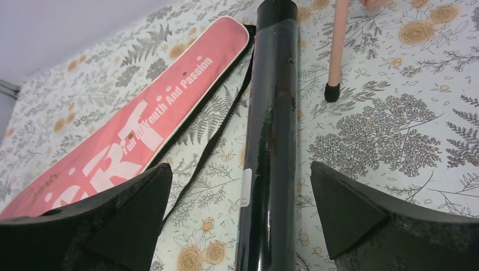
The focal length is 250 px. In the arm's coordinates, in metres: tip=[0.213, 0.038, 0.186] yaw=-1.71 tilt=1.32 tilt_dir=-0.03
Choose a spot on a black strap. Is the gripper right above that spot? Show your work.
Black strap: at (212, 143)
Where the gripper would land: (292, 203)
Offset right in the picture ≈ -0.129 m
Offset up in the picture ≈ 0.109 m
Picture right, in the arm's axes = (cos(yaw), sin(yaw)) = (cos(-1.71), sin(-1.71)) = (-0.139, -0.990)
Picture up, in the arm's axes = (-sin(yaw), cos(yaw)) = (0.990, -0.139)
Move = offset right × picture right + offset up × picture up = -0.129 × (-0.139, -0.990) + 0.109 × (0.990, -0.139) = (0.126, 0.113) m
Target = tip + move = (0.213, 0.038) + (0.126, 0.113) = (0.339, 0.151) m
Distance to move = √(0.126² + 0.113²) = 0.169 m
Lined up (within 0.02 m)? 0.169 ≥ 0.02, so no
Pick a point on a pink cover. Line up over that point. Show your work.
Pink cover: at (115, 153)
Where the gripper would land: (292, 203)
Offset right in the picture ≈ -0.313 m
Offset up in the picture ≈ 0.110 m
Picture right, in the arm's axes = (cos(yaw), sin(yaw)) = (cos(-1.71), sin(-1.71)) = (-0.139, -0.990)
Picture up, in the arm's axes = (-sin(yaw), cos(yaw)) = (0.990, -0.139)
Move = offset right × picture right + offset up × picture up = -0.313 × (-0.139, -0.990) + 0.110 × (0.990, -0.139) = (0.152, 0.295) m
Target = tip + move = (0.213, 0.038) + (0.152, 0.295) = (0.365, 0.333) m
Distance to move = √(0.152² + 0.295²) = 0.332 m
Lined up before the move (within 0.02 m)? 0.332 ≥ 0.02, so no
